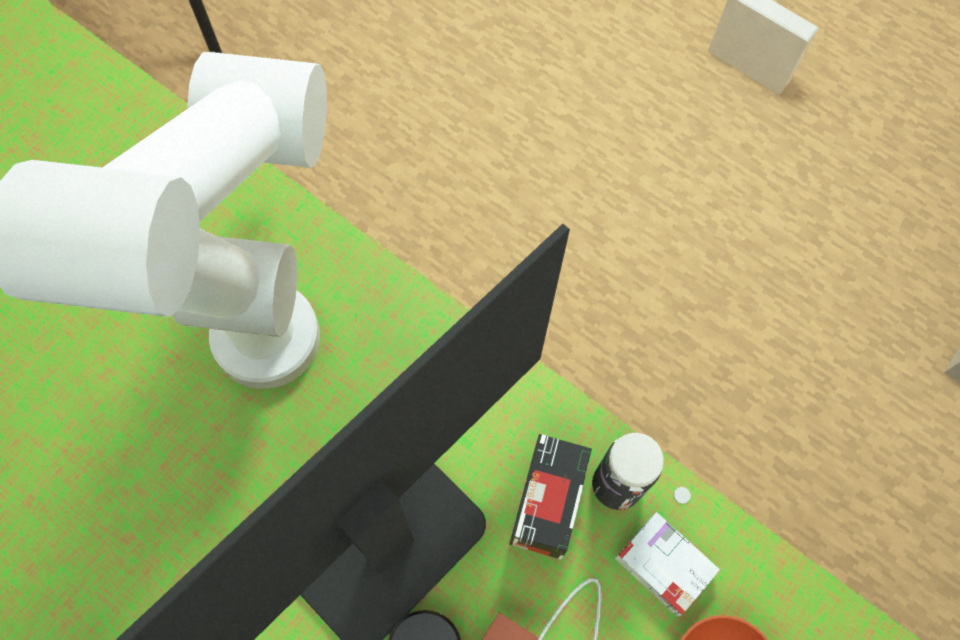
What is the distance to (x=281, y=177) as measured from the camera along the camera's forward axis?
128.4 cm

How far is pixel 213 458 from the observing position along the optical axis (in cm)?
113.6

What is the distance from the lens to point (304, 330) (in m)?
1.163

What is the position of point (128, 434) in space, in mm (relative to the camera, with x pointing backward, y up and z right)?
(-1146, -144, -441)

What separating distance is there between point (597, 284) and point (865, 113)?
2.649ft

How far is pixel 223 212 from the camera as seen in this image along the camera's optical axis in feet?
4.142

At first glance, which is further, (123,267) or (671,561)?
(671,561)

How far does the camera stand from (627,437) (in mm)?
1005

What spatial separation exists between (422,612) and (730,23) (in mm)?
1635

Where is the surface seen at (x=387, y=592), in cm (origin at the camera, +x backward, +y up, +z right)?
(-107.0, -32.0, -10.8)

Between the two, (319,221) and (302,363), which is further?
(319,221)

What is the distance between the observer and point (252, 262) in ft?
3.175

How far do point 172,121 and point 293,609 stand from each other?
58.4cm

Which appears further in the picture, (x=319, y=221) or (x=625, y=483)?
(x=319, y=221)

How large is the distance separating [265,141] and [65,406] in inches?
20.51

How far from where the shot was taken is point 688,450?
6.192ft

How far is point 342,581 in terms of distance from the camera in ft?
3.523

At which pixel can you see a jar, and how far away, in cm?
(627, 471), 99.1 cm
